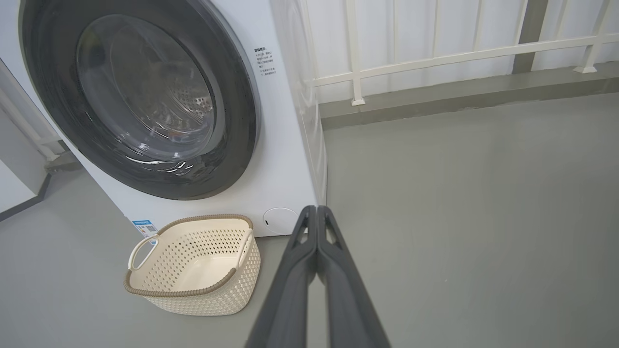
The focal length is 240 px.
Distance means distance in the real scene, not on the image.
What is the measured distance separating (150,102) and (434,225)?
28.71 inches

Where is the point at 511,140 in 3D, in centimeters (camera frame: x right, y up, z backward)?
(73.2, 11.6, -83.9)

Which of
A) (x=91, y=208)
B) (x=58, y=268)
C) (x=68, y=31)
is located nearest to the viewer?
(x=68, y=31)

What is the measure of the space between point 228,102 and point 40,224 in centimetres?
134.4

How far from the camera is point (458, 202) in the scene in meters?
0.653

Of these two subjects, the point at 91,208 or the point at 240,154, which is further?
the point at 91,208

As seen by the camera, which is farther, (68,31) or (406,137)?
(406,137)

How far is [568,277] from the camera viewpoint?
0.430m

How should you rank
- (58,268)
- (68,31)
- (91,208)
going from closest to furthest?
1. (68,31)
2. (58,268)
3. (91,208)

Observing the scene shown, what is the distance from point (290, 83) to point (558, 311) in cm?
62.1

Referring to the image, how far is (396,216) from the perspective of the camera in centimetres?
65.9

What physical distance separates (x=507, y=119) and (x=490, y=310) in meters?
0.886

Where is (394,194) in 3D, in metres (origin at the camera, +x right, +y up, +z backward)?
(0.269, -0.065, -0.740)

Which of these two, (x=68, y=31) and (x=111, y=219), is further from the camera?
(x=111, y=219)

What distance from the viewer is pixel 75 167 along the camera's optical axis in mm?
1559

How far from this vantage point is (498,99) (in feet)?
3.576

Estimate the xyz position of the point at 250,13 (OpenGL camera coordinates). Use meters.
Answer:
(-0.090, 0.247, -0.365)

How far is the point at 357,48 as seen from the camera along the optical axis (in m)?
1.087

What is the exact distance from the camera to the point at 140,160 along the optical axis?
54.4 cm

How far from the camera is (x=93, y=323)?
57.1 cm

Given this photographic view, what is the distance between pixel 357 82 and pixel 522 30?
0.767 m

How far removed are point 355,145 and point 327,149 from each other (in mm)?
126

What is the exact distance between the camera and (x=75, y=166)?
60.71 inches
